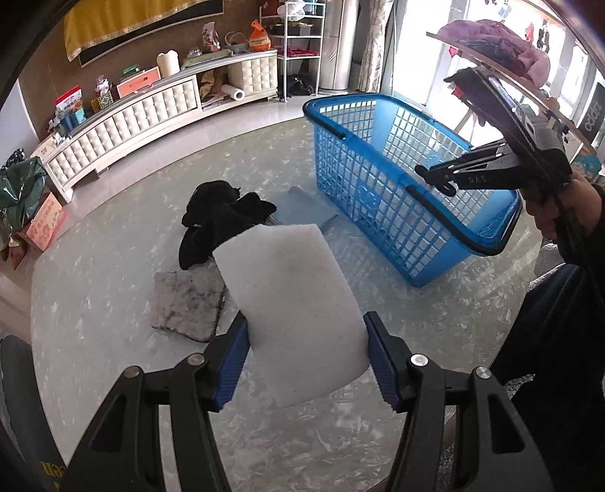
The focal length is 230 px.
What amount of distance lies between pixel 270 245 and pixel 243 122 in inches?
58.41

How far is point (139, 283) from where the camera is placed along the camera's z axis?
24.6 centimetres

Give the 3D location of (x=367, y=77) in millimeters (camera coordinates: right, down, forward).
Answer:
(535, -1538, 1530)

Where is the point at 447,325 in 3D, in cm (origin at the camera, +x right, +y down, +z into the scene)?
(17.5, 8.7, 23.7)

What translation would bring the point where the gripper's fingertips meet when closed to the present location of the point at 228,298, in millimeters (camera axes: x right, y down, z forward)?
(-87, 15, 116)

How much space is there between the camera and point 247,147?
0.40 meters

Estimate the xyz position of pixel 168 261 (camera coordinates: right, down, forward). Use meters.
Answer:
(-0.180, 0.010, 0.265)

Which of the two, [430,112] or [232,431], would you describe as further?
[430,112]

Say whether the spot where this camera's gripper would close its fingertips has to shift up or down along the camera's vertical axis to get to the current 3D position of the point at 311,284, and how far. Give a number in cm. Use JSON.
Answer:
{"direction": "up", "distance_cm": 2.0}

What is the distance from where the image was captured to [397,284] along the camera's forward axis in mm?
264

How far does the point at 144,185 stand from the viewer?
0.34m

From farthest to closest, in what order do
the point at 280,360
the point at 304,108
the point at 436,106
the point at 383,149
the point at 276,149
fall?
the point at 436,106 > the point at 276,149 > the point at 383,149 > the point at 304,108 > the point at 280,360

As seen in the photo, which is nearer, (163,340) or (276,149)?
(163,340)

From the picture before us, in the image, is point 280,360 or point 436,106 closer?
point 280,360

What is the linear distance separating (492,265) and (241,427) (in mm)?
413

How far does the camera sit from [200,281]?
247 millimetres

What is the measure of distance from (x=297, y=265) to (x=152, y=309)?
0.21 metres

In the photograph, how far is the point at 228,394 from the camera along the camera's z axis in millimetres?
70

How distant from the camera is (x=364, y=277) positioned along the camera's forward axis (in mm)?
267

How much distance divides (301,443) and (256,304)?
17.0cm

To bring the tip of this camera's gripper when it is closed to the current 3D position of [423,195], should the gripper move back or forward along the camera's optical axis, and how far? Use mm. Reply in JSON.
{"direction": "forward", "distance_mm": 30}

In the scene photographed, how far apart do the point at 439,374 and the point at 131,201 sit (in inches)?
18.14

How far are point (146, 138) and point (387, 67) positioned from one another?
2.01 meters

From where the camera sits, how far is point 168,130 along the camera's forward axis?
1.15m

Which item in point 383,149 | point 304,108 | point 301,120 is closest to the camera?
point 304,108

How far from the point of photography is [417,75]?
4.520 ft

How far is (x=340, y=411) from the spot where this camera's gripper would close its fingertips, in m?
0.14
